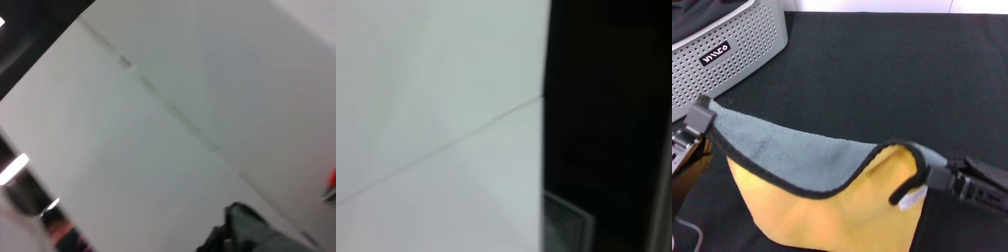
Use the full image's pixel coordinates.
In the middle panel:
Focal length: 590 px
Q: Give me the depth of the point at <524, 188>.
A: 47.9 inches
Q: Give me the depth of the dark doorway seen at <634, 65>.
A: 107.9 inches
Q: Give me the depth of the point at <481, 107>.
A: 40.1 inches
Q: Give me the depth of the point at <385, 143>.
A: 33.7 inches
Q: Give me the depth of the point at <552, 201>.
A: 135.9 inches
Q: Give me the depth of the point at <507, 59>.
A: 40.7 inches
